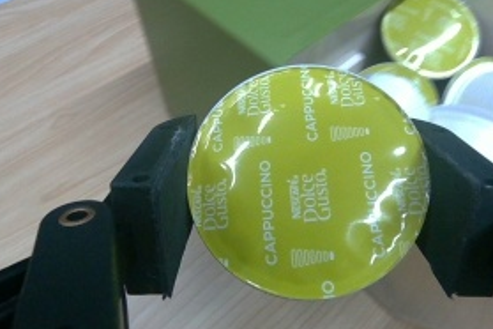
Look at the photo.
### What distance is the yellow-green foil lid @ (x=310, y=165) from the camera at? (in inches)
approximately 3.0 in

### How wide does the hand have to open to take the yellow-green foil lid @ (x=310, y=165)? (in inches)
approximately 1.9 in

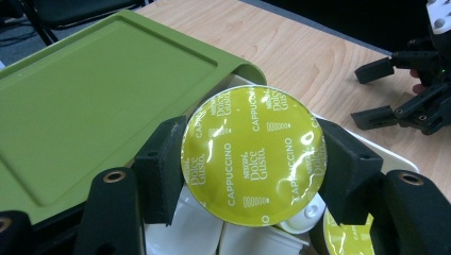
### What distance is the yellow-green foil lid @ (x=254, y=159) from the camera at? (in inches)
approximately 2.9 in

